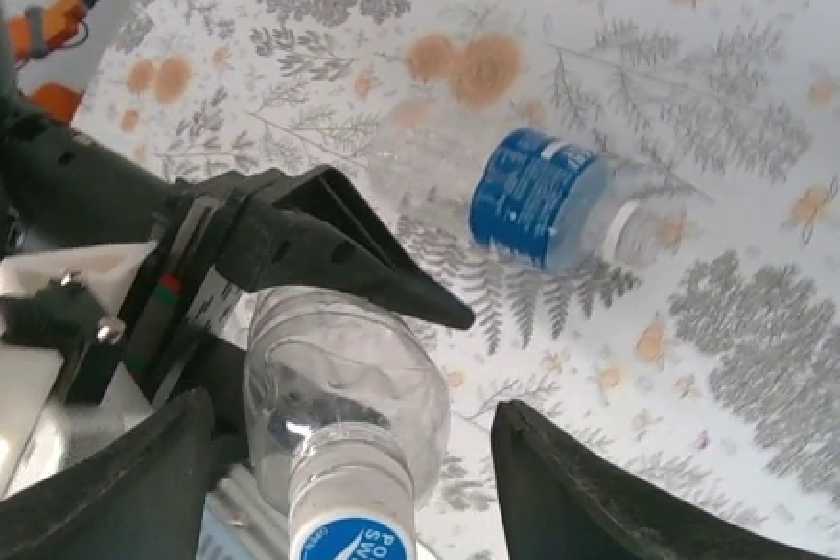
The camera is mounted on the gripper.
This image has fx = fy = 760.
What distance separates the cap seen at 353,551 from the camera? The camera is 17.3 centimetres from the cap seen at 353,551.
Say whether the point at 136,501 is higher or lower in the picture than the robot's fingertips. In the picture, the point at 136,501 appears lower than the robot's fingertips.
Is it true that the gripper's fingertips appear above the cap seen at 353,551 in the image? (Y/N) Y.
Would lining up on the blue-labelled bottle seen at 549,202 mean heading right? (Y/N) Y
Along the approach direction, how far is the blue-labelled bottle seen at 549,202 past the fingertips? 19.3 centimetres along the approach axis.
